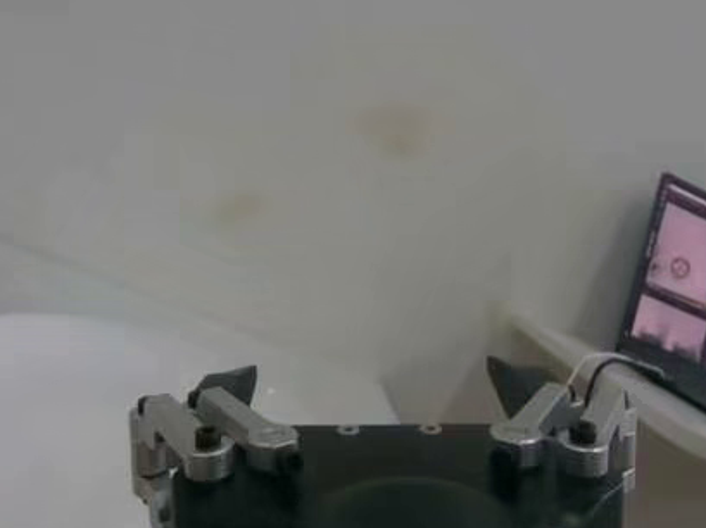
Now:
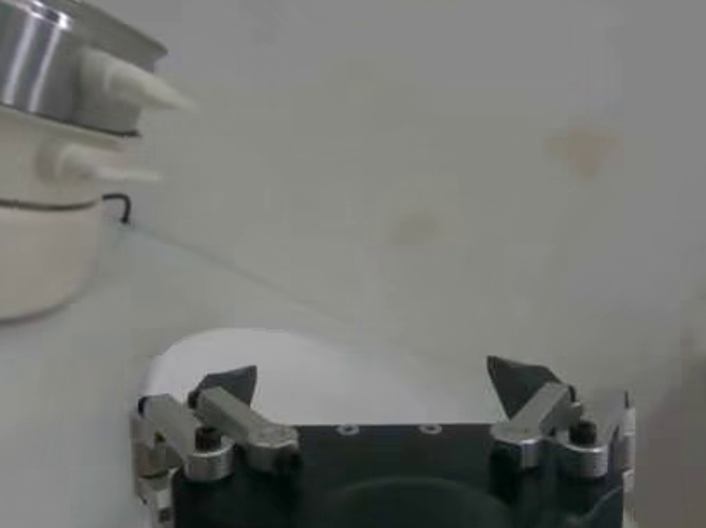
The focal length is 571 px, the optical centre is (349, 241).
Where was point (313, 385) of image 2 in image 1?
[100, 368]
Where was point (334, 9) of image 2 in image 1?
out of view
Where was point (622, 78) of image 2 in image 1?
[427, 65]
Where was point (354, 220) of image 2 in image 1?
[173, 200]
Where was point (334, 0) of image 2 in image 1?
out of view
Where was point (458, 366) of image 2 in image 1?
[282, 343]
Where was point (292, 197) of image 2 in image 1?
[106, 178]
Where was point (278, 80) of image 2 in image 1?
[87, 54]
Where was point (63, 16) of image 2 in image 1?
out of view
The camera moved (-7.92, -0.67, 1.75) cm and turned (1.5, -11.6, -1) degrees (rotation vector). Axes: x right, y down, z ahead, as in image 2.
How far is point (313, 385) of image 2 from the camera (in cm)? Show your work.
In image 1: (100, 368)
Lens distortion: small
With the camera's turn undone = (100, 368) rotated by (-1.5, 11.6, 1) degrees = (225, 372)
Parallax in x = 225 - 313 = -88 px
Pixels from centre = 225 - 349 = -124 px
Depth = (focal length × move right - pixels from centre × move ahead) / parallax = (571 × (-7.92) - (-124) × 1.75) / (-88) = (-4522.32 - (-217)) / (-88) = -4305.32 / (-88) = 48.9 cm
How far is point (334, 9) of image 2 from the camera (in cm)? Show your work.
In image 1: out of view, so can't triangulate
Depth by eye ≈ 70.8 cm
